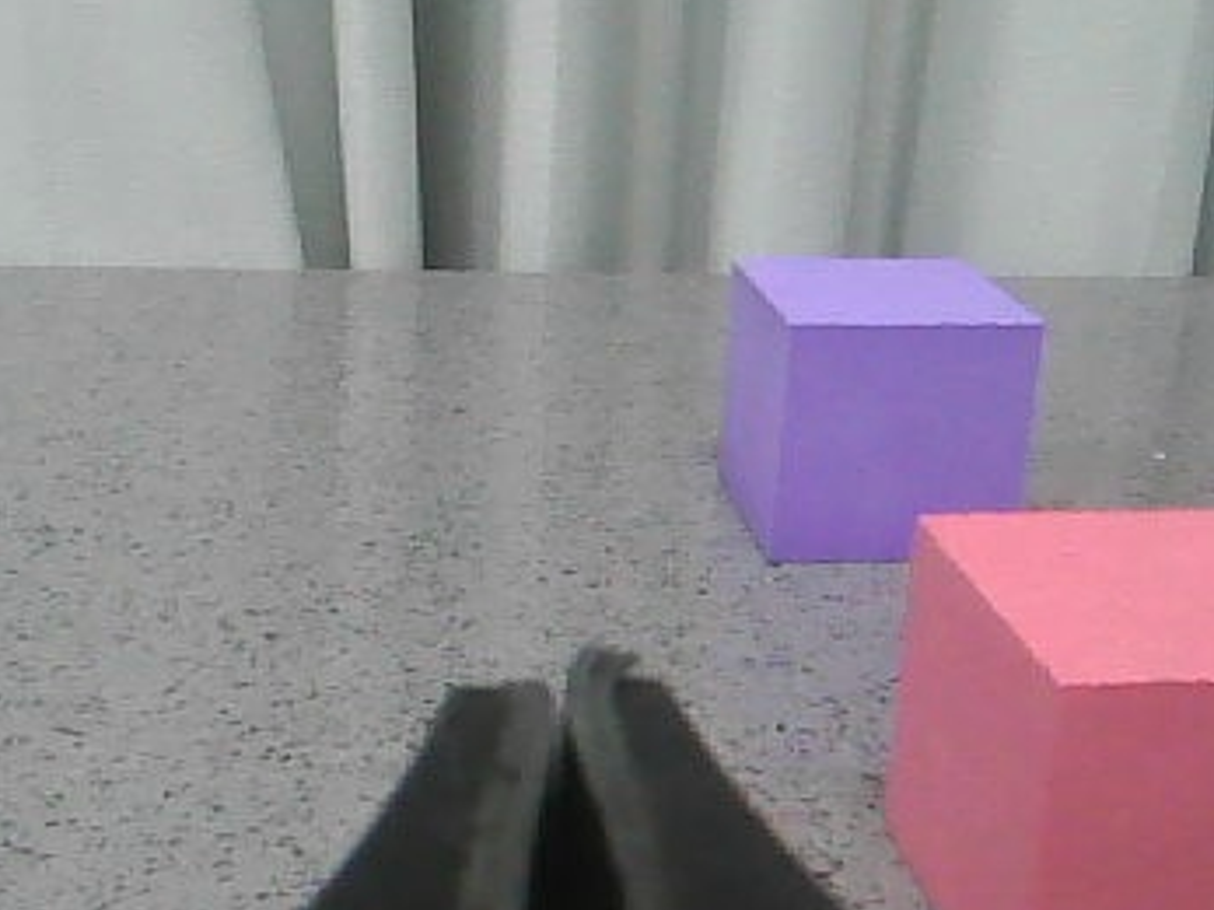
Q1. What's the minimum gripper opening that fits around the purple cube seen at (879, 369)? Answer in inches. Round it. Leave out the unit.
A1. 3

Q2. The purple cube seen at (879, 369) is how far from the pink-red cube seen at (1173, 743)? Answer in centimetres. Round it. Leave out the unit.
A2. 17

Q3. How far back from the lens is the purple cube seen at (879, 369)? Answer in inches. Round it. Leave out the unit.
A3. 15

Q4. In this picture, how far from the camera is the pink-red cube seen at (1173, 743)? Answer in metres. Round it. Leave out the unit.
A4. 0.23

